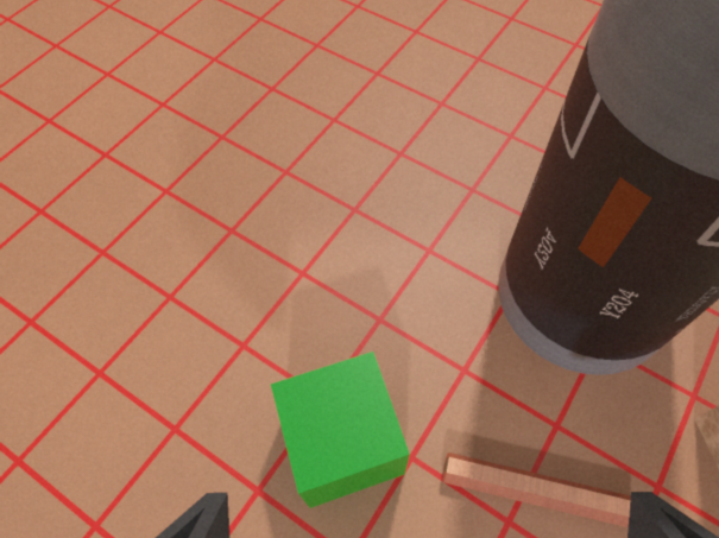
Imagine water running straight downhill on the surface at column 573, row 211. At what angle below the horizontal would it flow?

90°

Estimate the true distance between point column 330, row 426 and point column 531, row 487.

0.066 m

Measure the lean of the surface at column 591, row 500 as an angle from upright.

89°

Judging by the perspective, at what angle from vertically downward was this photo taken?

29°

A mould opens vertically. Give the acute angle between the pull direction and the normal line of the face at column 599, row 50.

90°

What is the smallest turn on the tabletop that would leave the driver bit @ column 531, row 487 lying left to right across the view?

14°

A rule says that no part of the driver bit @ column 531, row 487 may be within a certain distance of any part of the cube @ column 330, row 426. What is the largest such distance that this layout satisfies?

0.012 m

